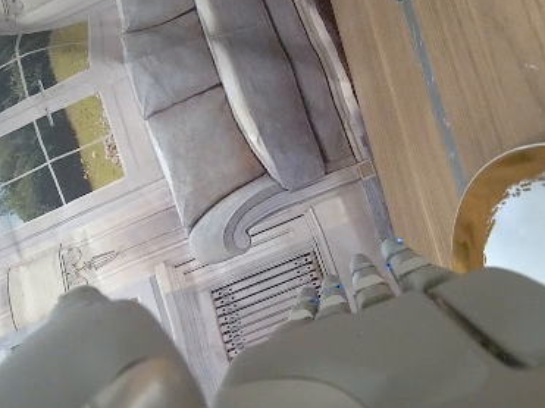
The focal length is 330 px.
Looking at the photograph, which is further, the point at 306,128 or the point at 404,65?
the point at 306,128

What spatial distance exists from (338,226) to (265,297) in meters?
0.163

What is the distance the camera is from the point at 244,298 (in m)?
0.536

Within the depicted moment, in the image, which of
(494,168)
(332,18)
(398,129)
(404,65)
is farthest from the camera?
(332,18)

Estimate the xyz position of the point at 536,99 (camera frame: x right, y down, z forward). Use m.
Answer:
(0.138, -0.050, 0.173)

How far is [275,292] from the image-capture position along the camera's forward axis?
0.533 m

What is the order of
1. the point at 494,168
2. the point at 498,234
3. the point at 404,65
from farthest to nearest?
1. the point at 404,65
2. the point at 498,234
3. the point at 494,168

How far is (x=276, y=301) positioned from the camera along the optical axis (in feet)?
1.740

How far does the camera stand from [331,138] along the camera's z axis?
0.558 meters

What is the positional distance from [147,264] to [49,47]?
1.385 feet

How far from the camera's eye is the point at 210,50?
60.5 cm

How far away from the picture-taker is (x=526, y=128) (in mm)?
185

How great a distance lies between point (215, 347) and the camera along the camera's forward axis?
0.525m

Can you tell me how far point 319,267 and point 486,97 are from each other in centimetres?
36.2

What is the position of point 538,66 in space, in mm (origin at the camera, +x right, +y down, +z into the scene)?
(134, -63, 168)

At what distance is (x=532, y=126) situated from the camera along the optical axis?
7.11 inches

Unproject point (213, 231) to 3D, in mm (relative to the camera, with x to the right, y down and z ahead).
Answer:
(-100, 44, 559)

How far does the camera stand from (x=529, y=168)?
0.172 meters

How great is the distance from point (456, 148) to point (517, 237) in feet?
0.288

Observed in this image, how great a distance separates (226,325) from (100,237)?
27.0 cm

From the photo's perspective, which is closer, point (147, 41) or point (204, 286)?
point (204, 286)

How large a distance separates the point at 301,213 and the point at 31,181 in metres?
0.494

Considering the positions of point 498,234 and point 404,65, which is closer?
point 498,234
